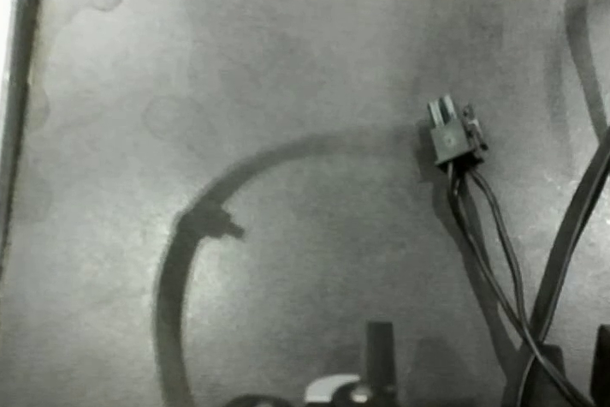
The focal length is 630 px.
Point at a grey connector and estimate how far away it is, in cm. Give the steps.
Position in the image: (459, 144)
Endpoints: (430, 134), (479, 126)
Span in pixels = sqrt((479 - 430)^2 + (134 - 126)^2) = 50 px
Physical span ≈ 1.6 cm
Distance = focal length * physical span / span in pixels = 630 * 1.6 / 50 = 20.2 cm
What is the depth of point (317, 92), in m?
0.209
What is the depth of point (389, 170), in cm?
20.6
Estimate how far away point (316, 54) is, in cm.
21.0
